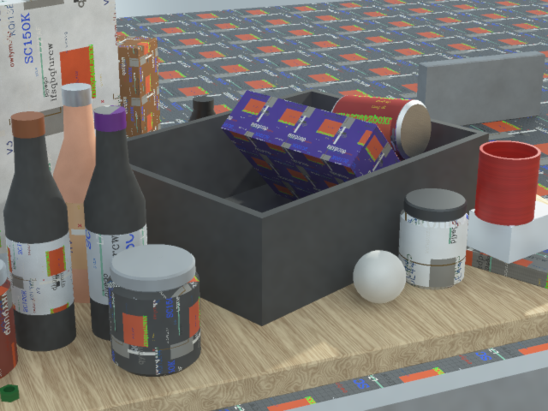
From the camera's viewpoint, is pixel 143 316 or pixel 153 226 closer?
pixel 143 316

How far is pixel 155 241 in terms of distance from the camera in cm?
115.8

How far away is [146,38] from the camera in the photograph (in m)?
1.327

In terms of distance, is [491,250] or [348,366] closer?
[348,366]

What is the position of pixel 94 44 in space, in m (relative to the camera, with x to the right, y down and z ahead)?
(-0.210, -0.189, 1.209)

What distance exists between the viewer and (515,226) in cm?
115.0

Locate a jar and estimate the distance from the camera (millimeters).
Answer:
(154, 310), 939 millimeters

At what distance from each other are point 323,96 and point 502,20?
4.432 m

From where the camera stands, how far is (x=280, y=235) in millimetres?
1049

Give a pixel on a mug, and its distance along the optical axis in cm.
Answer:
(507,182), 113.2 cm

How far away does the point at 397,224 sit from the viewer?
1.195 m

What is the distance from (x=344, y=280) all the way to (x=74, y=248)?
29.7 cm

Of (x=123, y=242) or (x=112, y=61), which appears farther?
(x=112, y=61)

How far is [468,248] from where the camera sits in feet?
3.946

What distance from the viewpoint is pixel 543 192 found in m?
3.168

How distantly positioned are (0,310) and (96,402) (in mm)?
121

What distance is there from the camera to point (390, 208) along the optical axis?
1.176 meters

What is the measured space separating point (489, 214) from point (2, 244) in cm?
55.2

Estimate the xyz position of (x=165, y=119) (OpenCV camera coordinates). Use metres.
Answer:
(-0.405, -0.322, 3.870)
